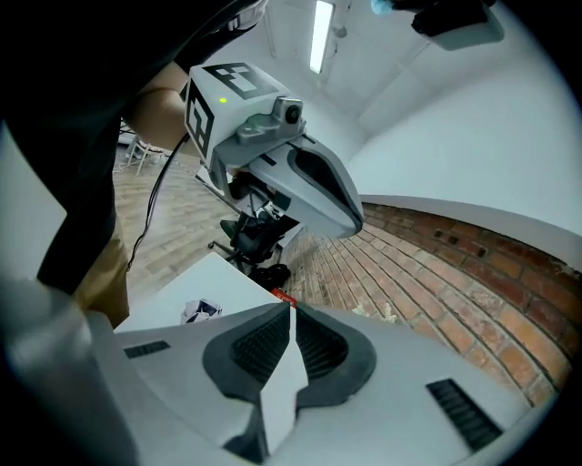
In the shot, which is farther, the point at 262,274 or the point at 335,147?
the point at 335,147

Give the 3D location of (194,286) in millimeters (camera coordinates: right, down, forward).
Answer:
(-276, 147, 323)

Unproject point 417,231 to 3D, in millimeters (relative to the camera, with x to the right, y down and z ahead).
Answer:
(551, -9, 481)

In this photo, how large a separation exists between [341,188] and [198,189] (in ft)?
9.24

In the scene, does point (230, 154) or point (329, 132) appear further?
point (329, 132)

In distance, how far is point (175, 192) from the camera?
5.418 feet

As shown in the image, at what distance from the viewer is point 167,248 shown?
106.6 centimetres

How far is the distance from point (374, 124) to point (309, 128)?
122.4cm

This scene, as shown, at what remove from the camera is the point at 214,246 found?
5.181 ft

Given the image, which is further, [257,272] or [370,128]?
[370,128]

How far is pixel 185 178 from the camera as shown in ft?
6.79

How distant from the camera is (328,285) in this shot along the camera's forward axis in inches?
31.43

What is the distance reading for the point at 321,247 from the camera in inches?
50.45

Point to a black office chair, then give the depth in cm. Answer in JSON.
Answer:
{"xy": [255, 238], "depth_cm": 123.1}

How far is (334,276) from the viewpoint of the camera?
2.688ft

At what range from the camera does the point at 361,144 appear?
229.2 cm

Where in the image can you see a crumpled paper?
(202, 311)

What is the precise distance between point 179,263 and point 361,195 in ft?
5.60

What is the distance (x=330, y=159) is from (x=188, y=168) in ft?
11.28
